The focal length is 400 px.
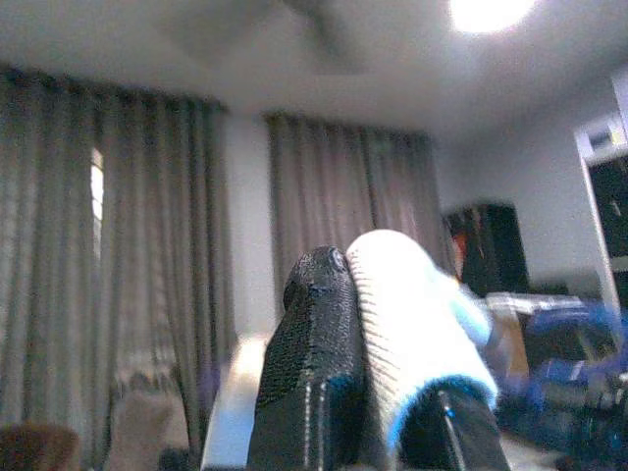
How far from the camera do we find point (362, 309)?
0.073m

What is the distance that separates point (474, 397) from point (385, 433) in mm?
15

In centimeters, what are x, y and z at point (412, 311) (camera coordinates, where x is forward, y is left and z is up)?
(6.9, -1.6, -1.2)

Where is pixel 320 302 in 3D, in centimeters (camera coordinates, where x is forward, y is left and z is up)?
(6.8, 0.0, -1.1)

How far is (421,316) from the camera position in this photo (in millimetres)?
67

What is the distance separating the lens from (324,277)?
0.251 ft

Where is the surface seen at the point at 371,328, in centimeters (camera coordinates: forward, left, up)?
(6.8, -0.9, -1.5)

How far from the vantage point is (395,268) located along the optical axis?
0.267 feet

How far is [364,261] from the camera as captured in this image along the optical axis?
0.087 meters

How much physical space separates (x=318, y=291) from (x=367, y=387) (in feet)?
0.059

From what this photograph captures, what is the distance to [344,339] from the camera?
0.063 m

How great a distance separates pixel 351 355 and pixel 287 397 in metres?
0.011

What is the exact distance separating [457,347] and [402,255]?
28mm

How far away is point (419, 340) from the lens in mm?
63

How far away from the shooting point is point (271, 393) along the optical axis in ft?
0.195

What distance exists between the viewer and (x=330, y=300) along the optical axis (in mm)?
69

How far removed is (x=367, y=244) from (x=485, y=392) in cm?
4.2

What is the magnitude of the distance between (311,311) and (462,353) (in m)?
0.025
